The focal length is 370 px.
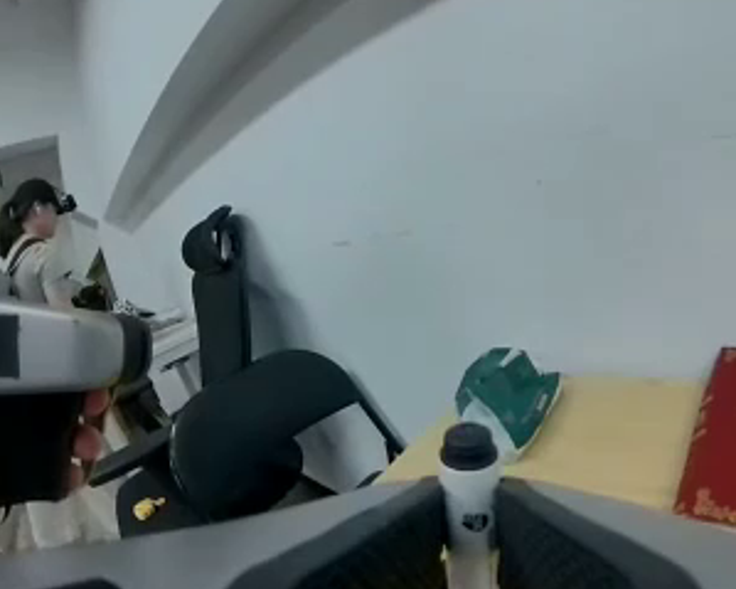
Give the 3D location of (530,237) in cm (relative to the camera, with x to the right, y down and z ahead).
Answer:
(23.0, -8.3, 49.4)

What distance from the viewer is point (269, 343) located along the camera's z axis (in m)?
1.294

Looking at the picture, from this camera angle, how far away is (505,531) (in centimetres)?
9.0

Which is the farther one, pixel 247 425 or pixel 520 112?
pixel 247 425

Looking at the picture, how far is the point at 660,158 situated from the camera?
33.0cm

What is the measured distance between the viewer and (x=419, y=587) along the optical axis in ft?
0.280

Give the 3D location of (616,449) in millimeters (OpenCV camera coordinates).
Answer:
(264, 176, 328)

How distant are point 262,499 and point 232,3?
120.3 centimetres

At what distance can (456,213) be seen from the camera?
1.891ft

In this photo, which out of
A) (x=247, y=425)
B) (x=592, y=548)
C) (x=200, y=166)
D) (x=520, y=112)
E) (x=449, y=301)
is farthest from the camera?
(x=200, y=166)

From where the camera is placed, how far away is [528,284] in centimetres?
52.1

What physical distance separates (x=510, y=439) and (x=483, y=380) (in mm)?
78

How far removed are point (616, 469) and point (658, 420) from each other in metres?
0.098

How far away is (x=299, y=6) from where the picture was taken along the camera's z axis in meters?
0.674

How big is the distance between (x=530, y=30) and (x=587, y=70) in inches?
3.80

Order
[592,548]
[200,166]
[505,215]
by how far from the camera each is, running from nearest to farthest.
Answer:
[592,548] < [505,215] < [200,166]

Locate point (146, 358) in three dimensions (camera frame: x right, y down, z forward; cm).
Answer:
(-7.9, 2.2, 13.0)

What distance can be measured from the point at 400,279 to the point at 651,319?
0.453 meters

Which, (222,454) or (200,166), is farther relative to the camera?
(200,166)

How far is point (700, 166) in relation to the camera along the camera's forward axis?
0.980 feet

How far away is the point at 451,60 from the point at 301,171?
445 millimetres

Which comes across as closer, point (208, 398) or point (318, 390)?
point (208, 398)

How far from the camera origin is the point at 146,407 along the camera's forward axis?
1422mm
